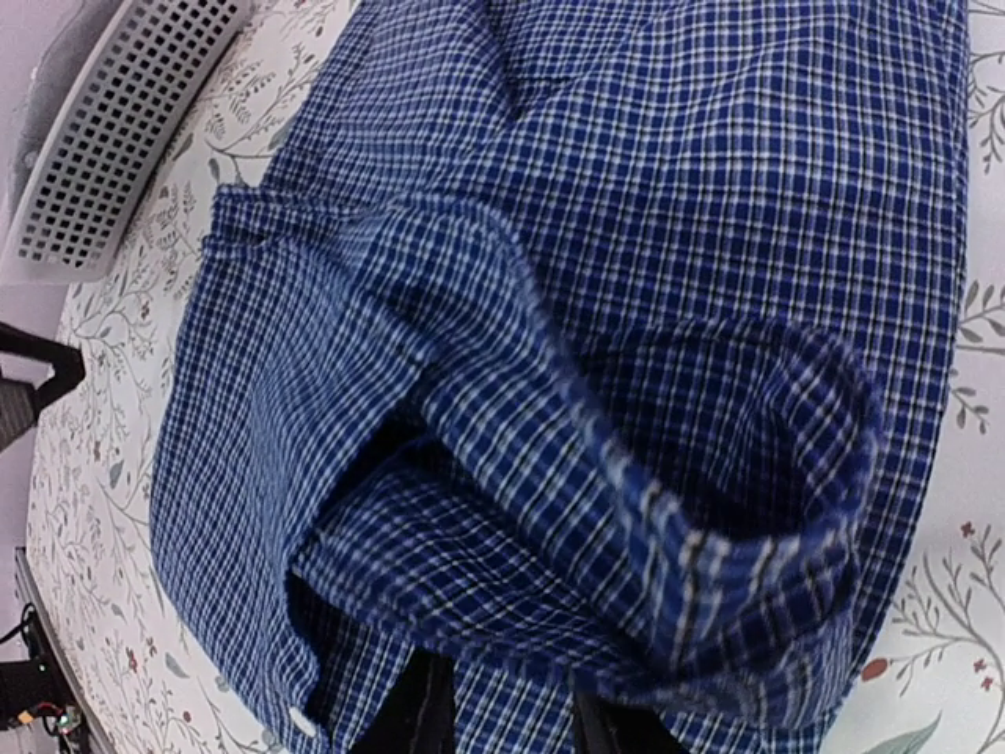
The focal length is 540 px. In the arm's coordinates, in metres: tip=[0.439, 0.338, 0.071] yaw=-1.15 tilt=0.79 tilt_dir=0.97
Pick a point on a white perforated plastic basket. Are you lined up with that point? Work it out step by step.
White perforated plastic basket: at (118, 134)
Where the gripper would land if it went straight down: (512, 648)
Error right in the image ≈ -0.328 m
Error up in the image ≈ 0.279 m
Image right, in the arm's axes = (cos(yaw), sin(yaw)) = (cos(-1.15), sin(-1.15)) = (0.408, -0.913)
Image up, in the arm's axes = (-sin(yaw), cos(yaw)) = (0.913, 0.408)
Move = error right × image right + error up × image up = -0.328 × (0.408, -0.913) + 0.279 × (0.913, 0.408) = (0.121, 0.413) m
New position = tip + move = (0.439, 0.338) + (0.121, 0.413) = (0.560, 0.751) m
Distance to move = √(0.121² + 0.413²) = 0.430 m
Lined up (within 0.02 m)? 0.430 ≥ 0.02, so no
